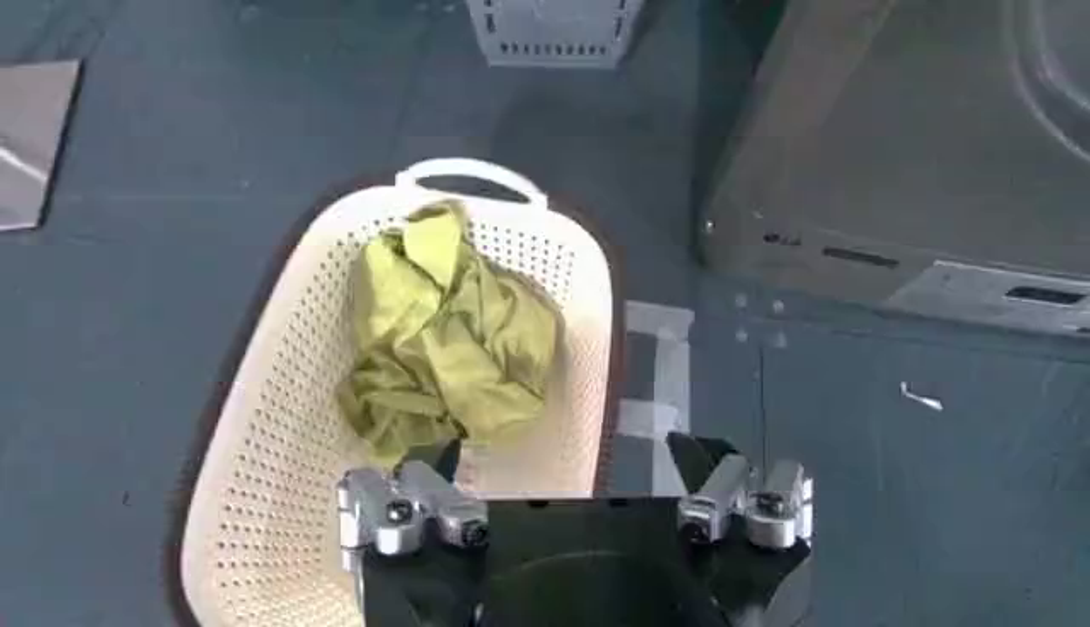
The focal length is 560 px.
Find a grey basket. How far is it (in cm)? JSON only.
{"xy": [535, 33], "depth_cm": 75.9}
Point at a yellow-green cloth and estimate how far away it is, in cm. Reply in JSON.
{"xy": [455, 326], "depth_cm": 52.9}
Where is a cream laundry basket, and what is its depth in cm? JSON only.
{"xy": [275, 586], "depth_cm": 43.7}
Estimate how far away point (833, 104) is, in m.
0.44
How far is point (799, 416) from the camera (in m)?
0.62
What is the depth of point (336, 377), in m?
0.54
